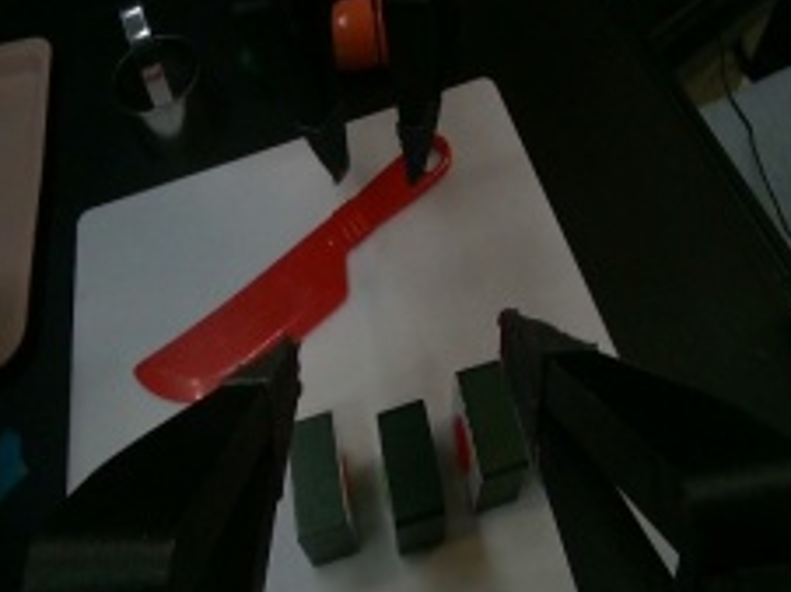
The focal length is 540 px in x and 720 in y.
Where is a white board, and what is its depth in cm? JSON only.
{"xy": [204, 232], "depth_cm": 31.2}
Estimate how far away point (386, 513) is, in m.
0.243
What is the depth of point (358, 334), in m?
0.280
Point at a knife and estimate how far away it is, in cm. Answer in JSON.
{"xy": [292, 310], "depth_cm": 28.6}
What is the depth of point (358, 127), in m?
0.340
